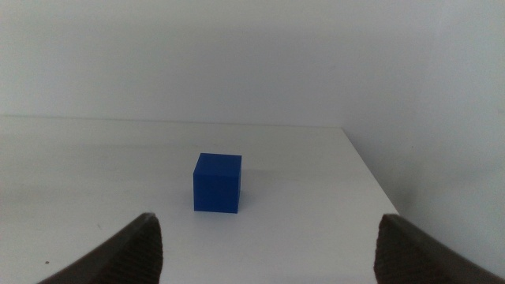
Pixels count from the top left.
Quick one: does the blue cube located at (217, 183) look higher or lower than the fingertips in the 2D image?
higher
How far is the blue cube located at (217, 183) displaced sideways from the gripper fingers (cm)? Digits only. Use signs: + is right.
-5
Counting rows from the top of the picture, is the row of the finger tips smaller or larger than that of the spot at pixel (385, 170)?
larger
